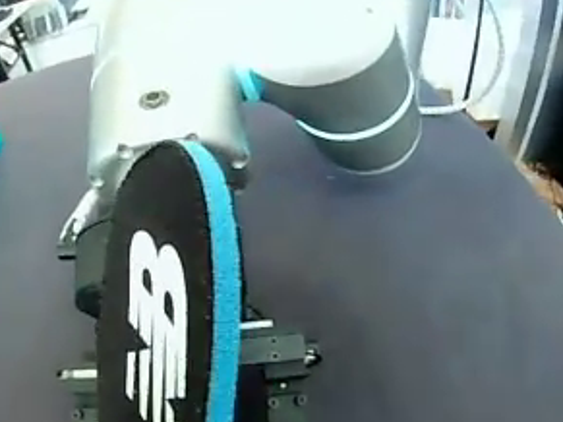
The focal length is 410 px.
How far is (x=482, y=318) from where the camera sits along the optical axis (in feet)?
0.948

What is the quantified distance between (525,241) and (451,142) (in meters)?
0.160

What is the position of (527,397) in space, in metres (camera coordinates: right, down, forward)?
(0.189, 0.119, 0.240)

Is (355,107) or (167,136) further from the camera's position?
(355,107)

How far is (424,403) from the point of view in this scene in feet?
0.781

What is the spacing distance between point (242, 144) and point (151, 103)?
54mm

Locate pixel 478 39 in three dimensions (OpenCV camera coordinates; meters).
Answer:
(0.889, -0.785, 1.545)

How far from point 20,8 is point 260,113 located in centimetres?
197.9

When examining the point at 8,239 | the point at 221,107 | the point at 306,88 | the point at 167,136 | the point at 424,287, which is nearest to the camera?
the point at 167,136

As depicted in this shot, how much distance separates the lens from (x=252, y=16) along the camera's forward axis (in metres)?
0.255

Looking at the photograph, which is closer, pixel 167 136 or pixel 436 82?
pixel 167 136

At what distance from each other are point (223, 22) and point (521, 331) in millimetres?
313

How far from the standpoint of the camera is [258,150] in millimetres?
439

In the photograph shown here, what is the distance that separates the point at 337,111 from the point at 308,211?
12.4 cm

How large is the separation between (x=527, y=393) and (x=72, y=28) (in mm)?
2459

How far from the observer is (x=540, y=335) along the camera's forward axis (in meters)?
0.278

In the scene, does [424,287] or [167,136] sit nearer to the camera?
[167,136]

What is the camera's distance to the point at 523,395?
0.791 feet

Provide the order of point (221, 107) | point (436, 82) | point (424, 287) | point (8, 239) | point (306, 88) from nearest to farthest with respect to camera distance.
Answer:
point (221, 107)
point (306, 88)
point (424, 287)
point (8, 239)
point (436, 82)

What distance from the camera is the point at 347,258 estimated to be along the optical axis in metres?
0.328

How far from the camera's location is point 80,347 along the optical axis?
258 millimetres

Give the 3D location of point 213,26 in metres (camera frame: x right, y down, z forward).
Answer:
(-0.037, -0.124, 0.249)

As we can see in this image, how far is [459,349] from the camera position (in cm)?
26.8
